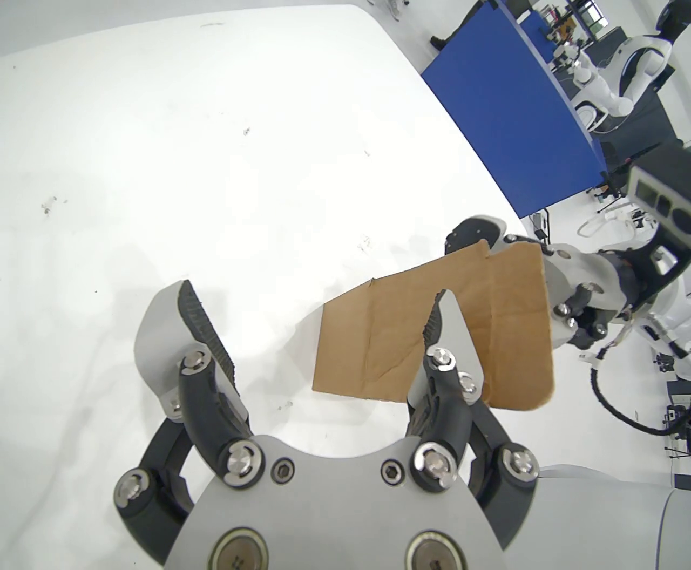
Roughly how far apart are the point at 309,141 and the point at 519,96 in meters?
0.81

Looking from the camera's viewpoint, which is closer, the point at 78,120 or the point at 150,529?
the point at 150,529

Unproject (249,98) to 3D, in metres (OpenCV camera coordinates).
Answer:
(-0.092, -0.205, 0.266)

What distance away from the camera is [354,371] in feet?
0.60

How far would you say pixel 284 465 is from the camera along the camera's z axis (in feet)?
0.20

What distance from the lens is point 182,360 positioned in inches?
2.97

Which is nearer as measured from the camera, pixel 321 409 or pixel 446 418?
pixel 446 418

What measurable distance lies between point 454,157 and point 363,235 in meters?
0.32

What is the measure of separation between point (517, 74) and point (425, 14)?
2.95 m

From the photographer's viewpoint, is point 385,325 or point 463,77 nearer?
point 385,325

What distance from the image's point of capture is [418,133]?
0.42 metres

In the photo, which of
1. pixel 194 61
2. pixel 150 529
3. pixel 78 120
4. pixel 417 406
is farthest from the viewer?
pixel 194 61

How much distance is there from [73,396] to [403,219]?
14.09 inches

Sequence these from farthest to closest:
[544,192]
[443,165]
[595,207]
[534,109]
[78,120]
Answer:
[595,207], [544,192], [534,109], [443,165], [78,120]

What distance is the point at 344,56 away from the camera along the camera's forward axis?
1.229 feet

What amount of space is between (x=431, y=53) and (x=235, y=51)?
290.3cm

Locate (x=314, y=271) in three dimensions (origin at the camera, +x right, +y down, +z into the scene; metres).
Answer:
(-0.020, -0.019, 0.254)

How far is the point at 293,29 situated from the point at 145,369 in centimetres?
45.8

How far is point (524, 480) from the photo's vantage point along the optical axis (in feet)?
0.21

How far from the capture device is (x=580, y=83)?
4.566ft

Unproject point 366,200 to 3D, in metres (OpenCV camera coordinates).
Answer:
(0.038, -0.112, 0.318)

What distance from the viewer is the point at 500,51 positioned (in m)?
0.66

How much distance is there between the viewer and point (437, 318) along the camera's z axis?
10.8 cm
